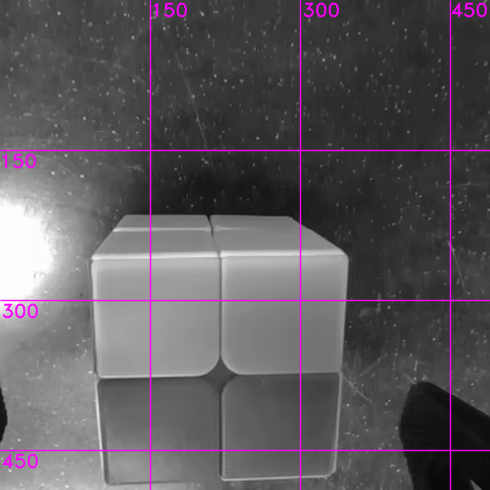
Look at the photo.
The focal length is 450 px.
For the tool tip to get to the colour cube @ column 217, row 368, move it 0.3 cm right, 1.1 cm up and 0.6 cm back.
